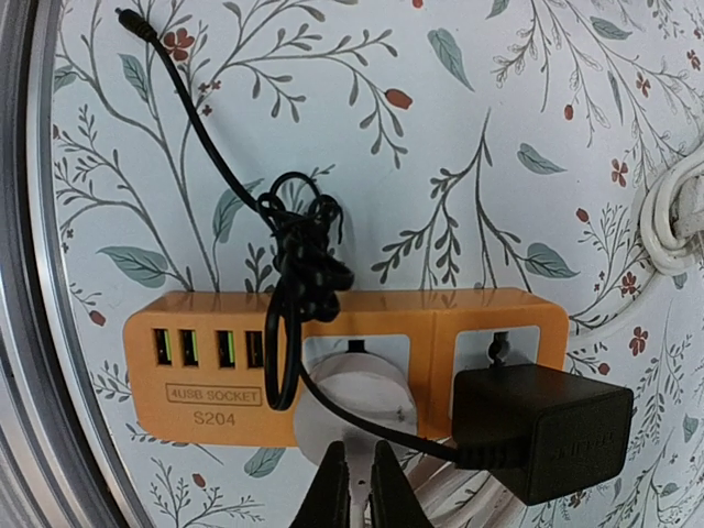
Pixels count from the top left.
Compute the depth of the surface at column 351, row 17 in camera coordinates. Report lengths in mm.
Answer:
I'd estimate 135 millimeters.
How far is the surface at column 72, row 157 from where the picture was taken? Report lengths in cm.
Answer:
Maybe 12.7 centimeters.
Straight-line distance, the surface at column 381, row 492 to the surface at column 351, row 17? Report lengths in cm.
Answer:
It's about 16.5 centimeters.
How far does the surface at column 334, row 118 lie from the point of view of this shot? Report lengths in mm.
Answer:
It's about 138 millimeters away.
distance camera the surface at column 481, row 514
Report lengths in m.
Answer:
It's 0.163 meters away.
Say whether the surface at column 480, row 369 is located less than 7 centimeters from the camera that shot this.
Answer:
No.
